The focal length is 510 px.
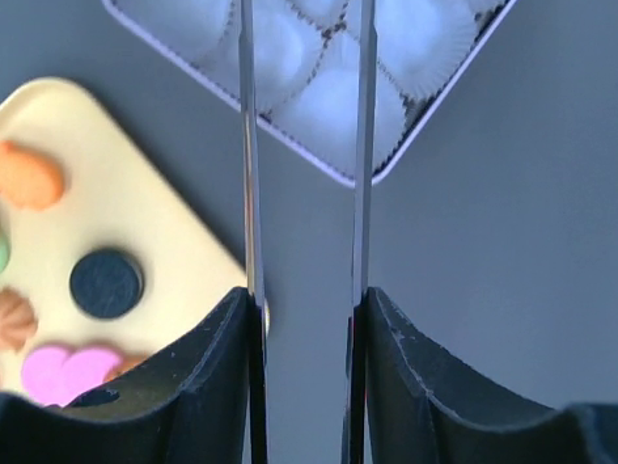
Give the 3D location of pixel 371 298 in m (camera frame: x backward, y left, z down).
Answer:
(-0.134, -0.016, 0.017)

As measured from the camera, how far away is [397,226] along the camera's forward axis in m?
0.330

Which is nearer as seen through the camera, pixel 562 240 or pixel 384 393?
pixel 384 393

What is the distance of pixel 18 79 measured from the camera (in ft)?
1.068

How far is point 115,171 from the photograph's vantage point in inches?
13.00

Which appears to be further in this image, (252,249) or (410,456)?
(252,249)

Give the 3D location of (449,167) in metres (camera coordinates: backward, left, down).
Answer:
(-0.323, -0.089, -0.041)

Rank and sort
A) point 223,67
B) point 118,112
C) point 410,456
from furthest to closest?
1. point 118,112
2. point 223,67
3. point 410,456

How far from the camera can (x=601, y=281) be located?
1.083ft

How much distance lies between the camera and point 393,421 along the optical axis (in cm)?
9.0

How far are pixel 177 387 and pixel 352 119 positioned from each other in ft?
0.775

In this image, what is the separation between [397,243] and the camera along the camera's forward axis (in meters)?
0.332

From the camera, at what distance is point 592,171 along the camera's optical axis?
0.319m

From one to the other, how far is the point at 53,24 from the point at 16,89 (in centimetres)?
4.8

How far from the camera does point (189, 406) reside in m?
0.070

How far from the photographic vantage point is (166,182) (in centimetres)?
33.1

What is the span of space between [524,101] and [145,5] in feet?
0.760

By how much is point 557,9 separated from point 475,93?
6.9 centimetres

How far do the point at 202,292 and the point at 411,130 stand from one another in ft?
0.559

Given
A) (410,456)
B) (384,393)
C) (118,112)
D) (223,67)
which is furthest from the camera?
(118,112)

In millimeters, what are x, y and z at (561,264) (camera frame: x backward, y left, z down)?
(-329, -165, 21)

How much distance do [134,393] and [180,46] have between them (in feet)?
0.819

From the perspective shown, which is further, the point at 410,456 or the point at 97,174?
the point at 97,174
